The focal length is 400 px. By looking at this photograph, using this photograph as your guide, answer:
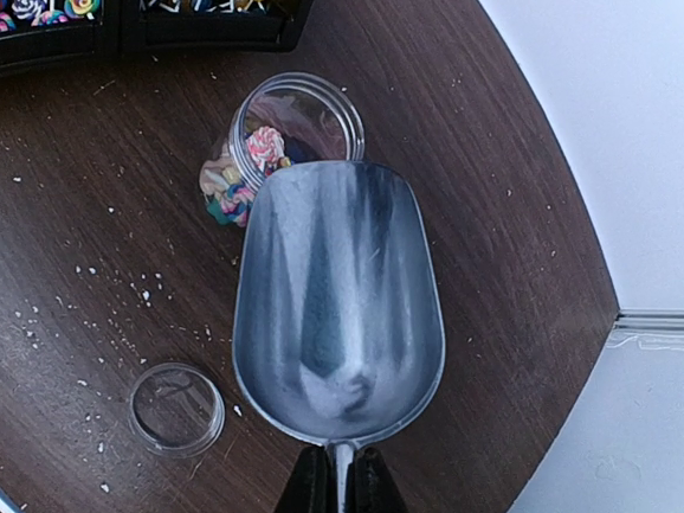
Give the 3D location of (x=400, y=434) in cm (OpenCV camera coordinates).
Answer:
(5.3, 16.0, 33.7)

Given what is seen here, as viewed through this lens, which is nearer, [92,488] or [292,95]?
[292,95]

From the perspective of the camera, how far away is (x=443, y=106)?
1.263ft

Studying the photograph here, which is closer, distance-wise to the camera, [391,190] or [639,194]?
[391,190]

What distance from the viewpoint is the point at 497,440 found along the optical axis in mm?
403

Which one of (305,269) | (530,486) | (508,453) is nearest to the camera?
(305,269)

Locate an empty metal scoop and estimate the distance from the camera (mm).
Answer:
(337, 305), 116 mm

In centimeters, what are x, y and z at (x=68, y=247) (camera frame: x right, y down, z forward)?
(-17.8, -0.5, 21.9)

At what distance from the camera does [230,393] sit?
268 millimetres

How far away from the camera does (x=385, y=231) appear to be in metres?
0.128

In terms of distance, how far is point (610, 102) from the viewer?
0.427 m

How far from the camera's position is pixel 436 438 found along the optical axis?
1.173 ft

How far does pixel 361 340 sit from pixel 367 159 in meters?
0.249

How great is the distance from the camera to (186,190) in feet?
0.856

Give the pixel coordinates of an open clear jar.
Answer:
(294, 115)

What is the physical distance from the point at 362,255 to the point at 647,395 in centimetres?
63.0

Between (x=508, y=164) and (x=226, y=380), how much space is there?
37.4cm

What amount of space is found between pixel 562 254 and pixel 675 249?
0.715 ft

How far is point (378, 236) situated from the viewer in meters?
0.127
